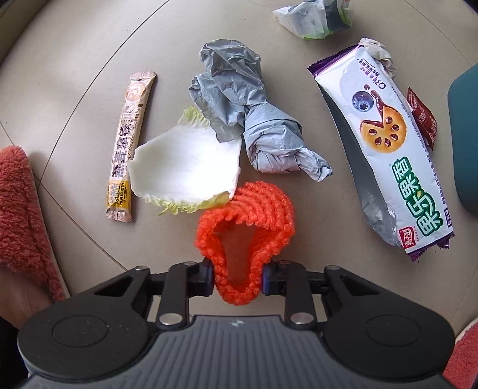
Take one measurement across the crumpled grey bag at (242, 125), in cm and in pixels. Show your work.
Actual span ≈ 4.6 cm
Opposite edges: (218, 141), (273, 105)
Span in pixels = sqrt((273 - 218)^2 + (141 - 105)^2) = 66 px
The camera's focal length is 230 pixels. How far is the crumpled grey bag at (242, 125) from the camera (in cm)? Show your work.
Distance = focal length * actual span / span in pixels = 230 * 4.6 / 66 = 16.0 cm
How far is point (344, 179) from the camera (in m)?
0.178
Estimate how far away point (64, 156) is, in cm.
19.1
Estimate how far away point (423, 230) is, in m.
0.128
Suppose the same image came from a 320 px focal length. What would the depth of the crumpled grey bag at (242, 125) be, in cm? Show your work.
Distance = focal length * actual span / span in pixels = 320 * 4.6 / 66 = 22.3 cm
